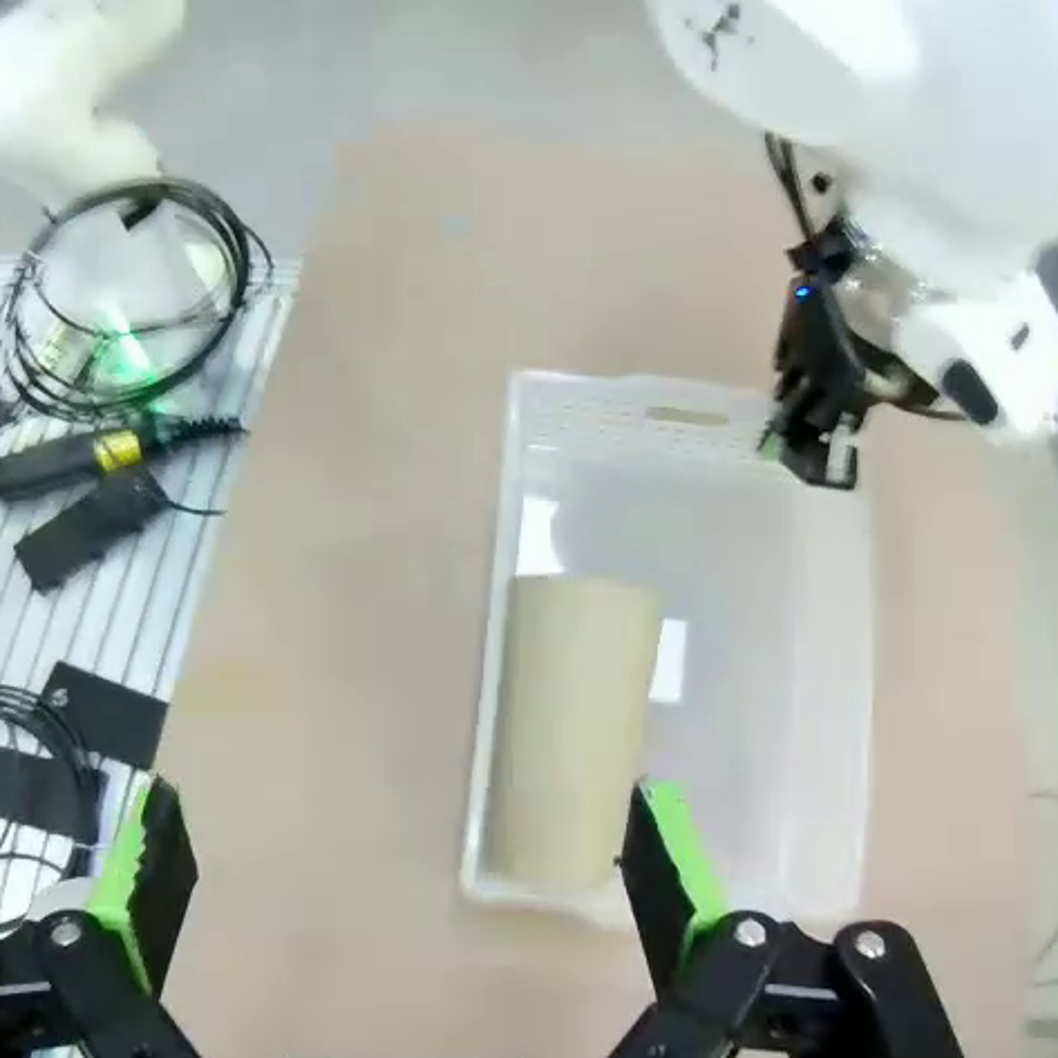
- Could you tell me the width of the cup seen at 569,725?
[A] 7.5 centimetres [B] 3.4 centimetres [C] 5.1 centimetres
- A
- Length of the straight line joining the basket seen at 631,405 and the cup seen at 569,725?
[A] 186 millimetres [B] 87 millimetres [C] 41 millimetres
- A
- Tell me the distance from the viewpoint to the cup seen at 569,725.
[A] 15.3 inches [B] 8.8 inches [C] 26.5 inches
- A
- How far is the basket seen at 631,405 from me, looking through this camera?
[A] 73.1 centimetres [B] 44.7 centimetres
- B
